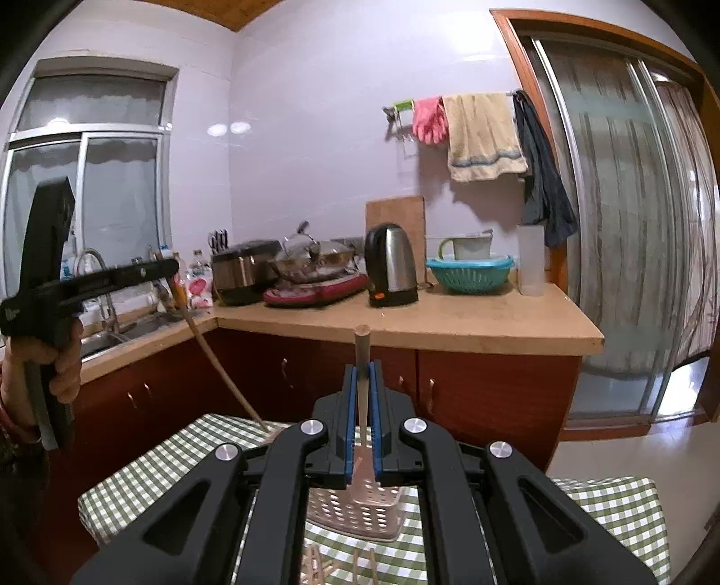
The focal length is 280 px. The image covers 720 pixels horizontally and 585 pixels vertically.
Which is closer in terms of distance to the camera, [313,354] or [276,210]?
[313,354]

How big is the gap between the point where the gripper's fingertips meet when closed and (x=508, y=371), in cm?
48.9

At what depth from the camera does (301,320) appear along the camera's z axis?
737mm

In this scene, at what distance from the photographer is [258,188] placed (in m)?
1.387

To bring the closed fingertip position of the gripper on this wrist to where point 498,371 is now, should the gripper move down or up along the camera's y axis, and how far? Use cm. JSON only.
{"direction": "down", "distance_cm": 10.4}

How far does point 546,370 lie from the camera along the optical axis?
0.464 metres

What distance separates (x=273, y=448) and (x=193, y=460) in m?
0.570

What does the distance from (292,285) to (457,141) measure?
793mm

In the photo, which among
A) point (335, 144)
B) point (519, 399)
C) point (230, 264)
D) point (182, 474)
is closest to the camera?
point (182, 474)

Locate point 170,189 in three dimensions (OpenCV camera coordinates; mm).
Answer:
(-1044, -624, 1147)

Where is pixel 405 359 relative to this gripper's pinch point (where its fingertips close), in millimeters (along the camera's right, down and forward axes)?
(96, 88, 475)

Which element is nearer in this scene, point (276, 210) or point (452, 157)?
point (452, 157)

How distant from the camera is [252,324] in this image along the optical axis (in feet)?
2.614

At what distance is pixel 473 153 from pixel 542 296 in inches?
21.59

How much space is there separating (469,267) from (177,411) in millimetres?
1031

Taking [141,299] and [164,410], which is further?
[141,299]

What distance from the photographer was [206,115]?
1.234 m

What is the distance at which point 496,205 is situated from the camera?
90.9 cm

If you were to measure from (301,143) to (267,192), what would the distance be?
33.2cm

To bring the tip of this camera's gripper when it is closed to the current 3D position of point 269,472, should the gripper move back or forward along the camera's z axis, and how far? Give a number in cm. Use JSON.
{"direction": "back", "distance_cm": 7.2}

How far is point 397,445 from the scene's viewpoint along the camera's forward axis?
0.243 ft

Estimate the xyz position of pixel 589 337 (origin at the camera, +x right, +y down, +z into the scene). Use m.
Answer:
(0.433, 0.064, 0.391)

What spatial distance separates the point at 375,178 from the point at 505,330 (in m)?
0.863

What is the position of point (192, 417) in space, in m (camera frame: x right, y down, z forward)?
(-0.595, 0.399, 0.777)

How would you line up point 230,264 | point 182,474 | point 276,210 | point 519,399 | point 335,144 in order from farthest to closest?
point 276,210, point 335,144, point 230,264, point 519,399, point 182,474

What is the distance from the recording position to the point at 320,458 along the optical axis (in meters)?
0.069

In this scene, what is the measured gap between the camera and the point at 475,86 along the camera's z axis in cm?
78.7
